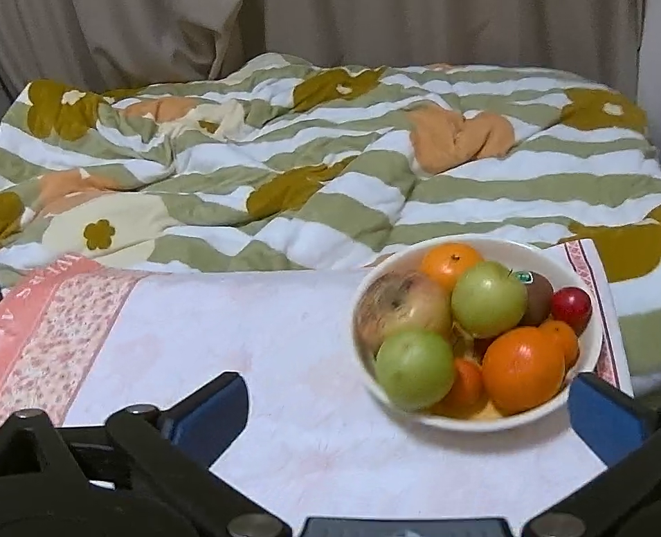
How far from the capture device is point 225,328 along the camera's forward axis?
46.6cm

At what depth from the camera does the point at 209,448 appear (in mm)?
108

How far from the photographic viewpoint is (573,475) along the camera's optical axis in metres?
0.302

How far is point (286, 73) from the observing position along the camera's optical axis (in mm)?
1313

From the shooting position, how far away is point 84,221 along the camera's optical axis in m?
0.936

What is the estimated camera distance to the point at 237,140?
3.882 feet

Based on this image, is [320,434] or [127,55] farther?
[127,55]

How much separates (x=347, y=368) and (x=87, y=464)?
334 millimetres

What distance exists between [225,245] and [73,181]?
474 millimetres

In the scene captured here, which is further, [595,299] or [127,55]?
[127,55]

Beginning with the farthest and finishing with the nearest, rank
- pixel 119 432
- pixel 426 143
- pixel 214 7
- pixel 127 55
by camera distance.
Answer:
pixel 127 55
pixel 214 7
pixel 426 143
pixel 119 432

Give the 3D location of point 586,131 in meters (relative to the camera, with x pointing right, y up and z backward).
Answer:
(0.514, 0.280, -0.934)

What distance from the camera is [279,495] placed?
337 millimetres

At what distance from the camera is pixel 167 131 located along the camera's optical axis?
111.7 cm

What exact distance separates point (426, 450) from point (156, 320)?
28.9 centimetres

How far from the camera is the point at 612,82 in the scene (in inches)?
49.19

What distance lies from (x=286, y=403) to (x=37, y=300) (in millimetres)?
347

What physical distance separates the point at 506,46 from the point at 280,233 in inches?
39.50

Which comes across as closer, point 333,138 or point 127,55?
point 333,138

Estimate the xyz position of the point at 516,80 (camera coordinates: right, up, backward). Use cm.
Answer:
(45.3, 47.0, -116.7)

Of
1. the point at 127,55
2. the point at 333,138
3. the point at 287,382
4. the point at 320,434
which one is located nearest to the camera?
the point at 320,434

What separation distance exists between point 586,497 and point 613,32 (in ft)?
4.934

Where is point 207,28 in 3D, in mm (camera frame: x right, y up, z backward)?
(-369, 677, -1344)
